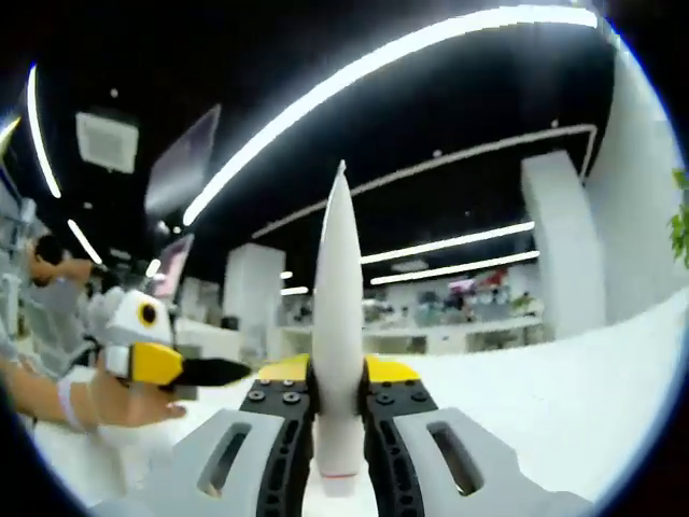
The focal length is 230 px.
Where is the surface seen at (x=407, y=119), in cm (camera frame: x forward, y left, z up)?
(202.1, -70.5, 147.3)

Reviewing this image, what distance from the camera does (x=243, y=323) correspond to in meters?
3.992

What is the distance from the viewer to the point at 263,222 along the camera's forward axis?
428.6cm

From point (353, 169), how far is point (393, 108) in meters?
1.103

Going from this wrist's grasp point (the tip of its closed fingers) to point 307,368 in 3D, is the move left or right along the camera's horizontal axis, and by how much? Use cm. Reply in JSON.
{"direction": "left", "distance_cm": 2.6}

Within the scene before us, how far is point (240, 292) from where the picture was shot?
4213 mm

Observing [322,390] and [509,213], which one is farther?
[509,213]

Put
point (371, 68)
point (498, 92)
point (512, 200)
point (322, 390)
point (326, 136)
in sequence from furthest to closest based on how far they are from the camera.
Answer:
point (512, 200) → point (326, 136) → point (498, 92) → point (371, 68) → point (322, 390)

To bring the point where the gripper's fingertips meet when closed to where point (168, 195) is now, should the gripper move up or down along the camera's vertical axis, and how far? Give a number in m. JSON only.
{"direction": "up", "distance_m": 0.302}

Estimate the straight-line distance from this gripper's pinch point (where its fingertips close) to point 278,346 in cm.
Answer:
363.7

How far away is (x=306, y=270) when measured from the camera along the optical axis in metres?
5.292

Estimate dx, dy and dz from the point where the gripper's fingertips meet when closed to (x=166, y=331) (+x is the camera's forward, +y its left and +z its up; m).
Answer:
(0.055, 0.196, -0.022)

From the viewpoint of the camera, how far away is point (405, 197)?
334.8cm

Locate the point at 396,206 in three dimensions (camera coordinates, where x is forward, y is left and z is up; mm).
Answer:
(3594, -914, 855)

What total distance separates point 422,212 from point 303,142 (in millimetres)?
2271

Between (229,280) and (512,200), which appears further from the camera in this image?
(229,280)

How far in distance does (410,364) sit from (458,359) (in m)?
0.179

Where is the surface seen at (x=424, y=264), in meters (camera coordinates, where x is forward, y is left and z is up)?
(4.922, -1.892, -0.129)

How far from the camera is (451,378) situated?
0.484m

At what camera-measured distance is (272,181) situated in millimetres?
3184

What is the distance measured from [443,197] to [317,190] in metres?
1.949

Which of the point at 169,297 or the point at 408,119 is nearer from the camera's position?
the point at 169,297

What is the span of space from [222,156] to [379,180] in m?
2.070

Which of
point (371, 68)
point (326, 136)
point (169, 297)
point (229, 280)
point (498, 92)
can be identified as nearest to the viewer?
point (169, 297)

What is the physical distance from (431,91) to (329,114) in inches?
42.40

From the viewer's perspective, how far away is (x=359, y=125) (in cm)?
219.5

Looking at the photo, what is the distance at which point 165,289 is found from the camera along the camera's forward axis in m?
0.618
